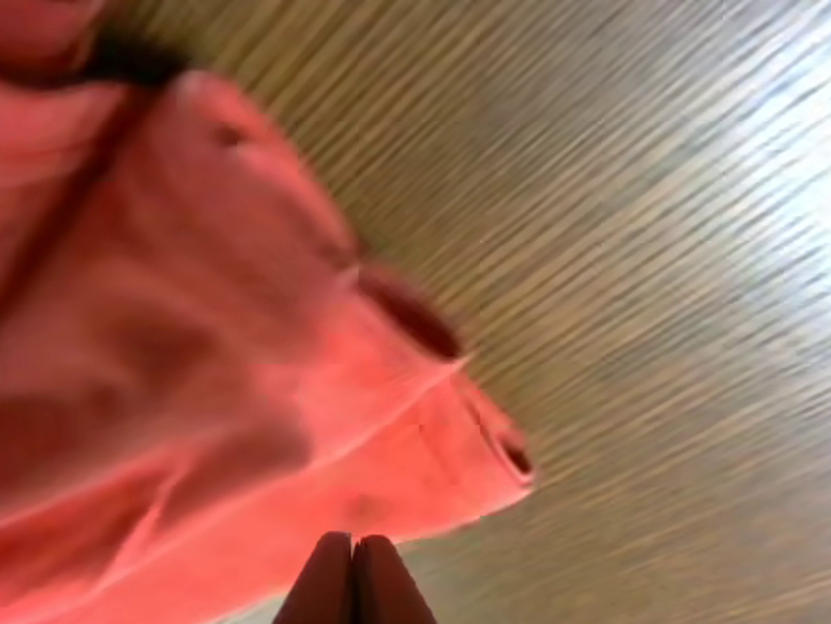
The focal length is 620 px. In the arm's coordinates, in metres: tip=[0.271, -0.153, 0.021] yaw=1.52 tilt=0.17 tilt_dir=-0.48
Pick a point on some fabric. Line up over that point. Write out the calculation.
Fabric: at (103, 382)
Going straight down, the gripper lands at: (362, 452)
Offset right in the image: about -0.047 m
Offset up in the image: about 0.014 m
Image right, in the arm's axes = (cos(yaw), sin(yaw)) = (cos(1.52), sin(1.52)) = (0.051, 0.999)
Image up, in the arm's axes = (-sin(yaw), cos(yaw)) = (-0.999, 0.051)
Move = offset right * image right + offset up * image up = -0.047 * (0.051, 0.999) + 0.014 * (-0.999, 0.051) = (-0.016, -0.046) m
New position = tip + move = (0.271, -0.153) + (-0.016, -0.046) = (0.255, -0.199) m
Distance to move = sqrt((-0.016)^2 + (-0.046)^2) = 0.049 m
Lined up before the move (within 0.02 m)? 0.049 >= 0.02, so no
